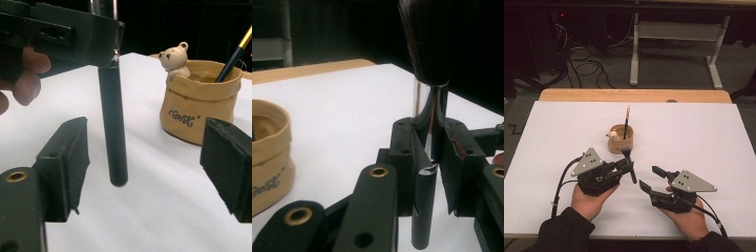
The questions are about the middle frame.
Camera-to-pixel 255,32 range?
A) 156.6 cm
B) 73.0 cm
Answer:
A)
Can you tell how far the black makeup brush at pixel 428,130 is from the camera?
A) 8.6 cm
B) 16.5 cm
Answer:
A)
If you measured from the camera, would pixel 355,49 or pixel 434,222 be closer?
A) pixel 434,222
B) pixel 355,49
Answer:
A)
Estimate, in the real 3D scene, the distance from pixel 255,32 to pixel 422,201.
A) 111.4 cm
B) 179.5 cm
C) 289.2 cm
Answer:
B)
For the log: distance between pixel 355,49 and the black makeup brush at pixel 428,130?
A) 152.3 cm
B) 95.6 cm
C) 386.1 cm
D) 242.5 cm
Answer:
A)
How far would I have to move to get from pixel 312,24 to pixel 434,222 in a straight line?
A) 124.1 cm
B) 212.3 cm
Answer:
B)
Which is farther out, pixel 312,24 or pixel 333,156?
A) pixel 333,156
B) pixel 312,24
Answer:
B)
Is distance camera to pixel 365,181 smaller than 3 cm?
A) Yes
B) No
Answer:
B)
